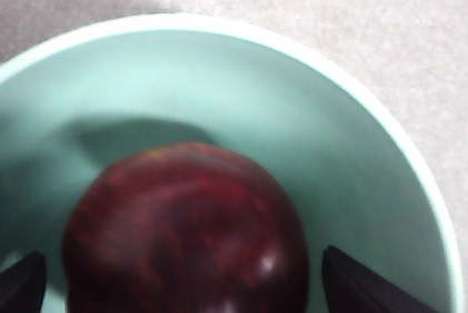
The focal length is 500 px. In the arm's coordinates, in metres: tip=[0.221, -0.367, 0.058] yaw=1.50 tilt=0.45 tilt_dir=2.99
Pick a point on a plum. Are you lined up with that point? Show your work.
Plum: at (188, 273)
Where the gripper would land: (190, 263)
Error right in the picture ≈ -0.001 m
Error up in the picture ≈ 0.002 m
Picture right, in the arm's axes = (cos(yaw), sin(yaw)) = (cos(1.50), sin(1.50)) = (0.071, 0.997)
Picture up, in the arm's axes = (-sin(yaw), cos(yaw)) = (-0.997, 0.071)
Move = error right × picture right + error up × picture up = -0.001 × (0.071, 0.997) + 0.002 × (-0.997, 0.071) = (-0.002, -0.001) m
Goal = tip + move = (0.221, -0.367) + (-0.002, -0.001) = (0.219, -0.368) m
Distance to move = √((-0.002)² + (-0.001)²) = 0.002 m
Lined up (within 0.02 m)? 0.002 < 0.02, so yes
